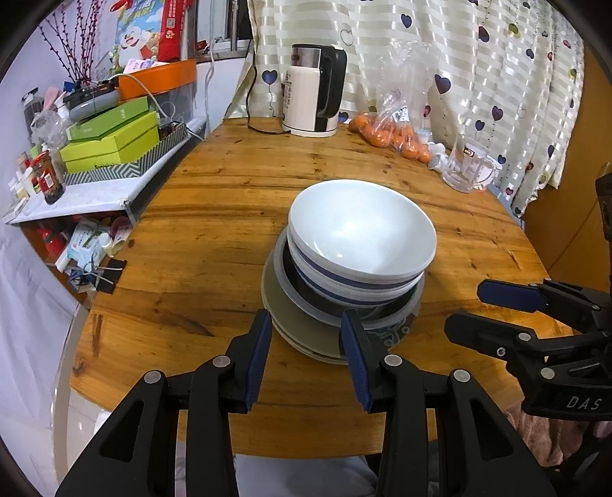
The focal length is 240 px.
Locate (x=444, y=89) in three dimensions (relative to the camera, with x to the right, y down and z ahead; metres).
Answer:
(0.430, -0.511, 0.484)

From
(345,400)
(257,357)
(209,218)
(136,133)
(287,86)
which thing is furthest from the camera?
(287,86)

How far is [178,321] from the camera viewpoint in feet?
0.659

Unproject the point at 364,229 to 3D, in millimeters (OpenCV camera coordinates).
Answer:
(52, -23, 197)

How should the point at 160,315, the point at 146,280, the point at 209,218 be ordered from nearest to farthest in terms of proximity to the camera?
the point at 160,315, the point at 146,280, the point at 209,218

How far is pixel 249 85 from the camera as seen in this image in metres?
0.525

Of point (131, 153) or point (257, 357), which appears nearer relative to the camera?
point (257, 357)

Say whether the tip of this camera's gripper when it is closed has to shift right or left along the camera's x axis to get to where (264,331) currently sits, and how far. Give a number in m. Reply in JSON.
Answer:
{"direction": "left", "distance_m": 0.018}

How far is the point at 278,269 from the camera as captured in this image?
6.86 inches

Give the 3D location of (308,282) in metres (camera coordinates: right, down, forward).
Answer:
(0.003, 0.017, 0.155)

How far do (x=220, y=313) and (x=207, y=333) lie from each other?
0.079 feet

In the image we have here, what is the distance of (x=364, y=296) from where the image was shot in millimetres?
140

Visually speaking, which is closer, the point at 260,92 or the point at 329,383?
the point at 329,383

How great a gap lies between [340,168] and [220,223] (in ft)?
0.820

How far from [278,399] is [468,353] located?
20.5 centimetres

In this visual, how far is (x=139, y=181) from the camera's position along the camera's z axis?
0.363 meters

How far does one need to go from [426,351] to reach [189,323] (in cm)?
23.5

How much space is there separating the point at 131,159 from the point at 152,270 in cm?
31.6

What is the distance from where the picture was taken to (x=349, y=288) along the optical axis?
0.458ft

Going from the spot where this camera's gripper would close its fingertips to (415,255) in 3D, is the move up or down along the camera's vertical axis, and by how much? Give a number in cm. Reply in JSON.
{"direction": "up", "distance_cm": 3.5}

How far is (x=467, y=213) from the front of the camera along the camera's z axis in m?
0.374

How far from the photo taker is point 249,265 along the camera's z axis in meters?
0.253

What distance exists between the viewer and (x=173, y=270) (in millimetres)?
239

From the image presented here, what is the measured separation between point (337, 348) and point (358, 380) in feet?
0.301

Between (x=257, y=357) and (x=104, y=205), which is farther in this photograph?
(x=104, y=205)

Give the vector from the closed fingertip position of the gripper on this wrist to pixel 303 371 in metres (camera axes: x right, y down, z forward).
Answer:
(-0.001, 0.064, 0.053)

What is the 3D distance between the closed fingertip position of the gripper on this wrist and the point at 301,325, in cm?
5.1
